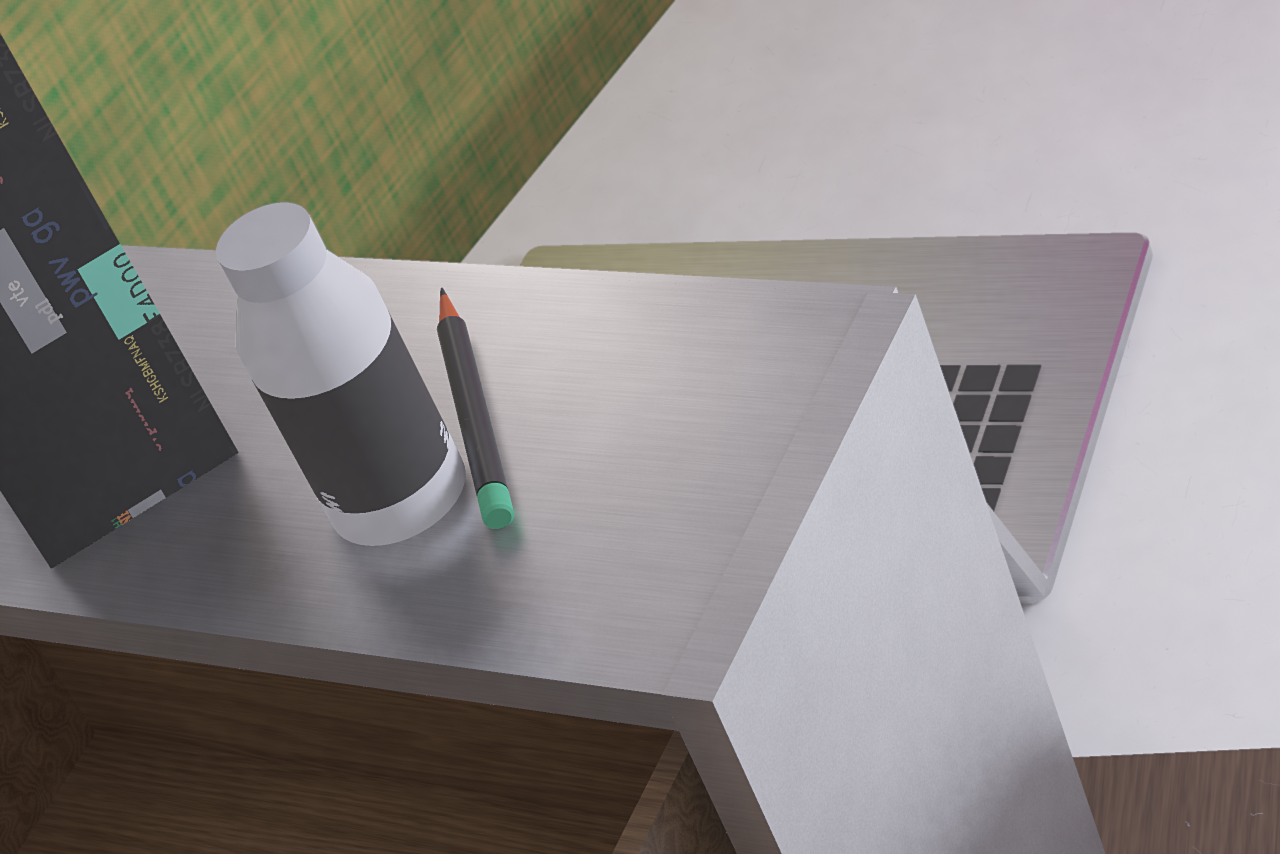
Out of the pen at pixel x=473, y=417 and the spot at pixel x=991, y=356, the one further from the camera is the spot at pixel x=991, y=356.
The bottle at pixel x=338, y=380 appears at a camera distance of 876 millimetres.
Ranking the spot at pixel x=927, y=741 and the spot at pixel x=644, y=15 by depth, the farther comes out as the spot at pixel x=644, y=15.
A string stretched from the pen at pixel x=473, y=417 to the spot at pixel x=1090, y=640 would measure 363 millimetres.
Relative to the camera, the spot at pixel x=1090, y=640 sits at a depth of 1196 millimetres.
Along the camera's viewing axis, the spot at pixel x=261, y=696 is 1033 millimetres out.
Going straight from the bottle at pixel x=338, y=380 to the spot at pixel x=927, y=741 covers 234 millimetres.
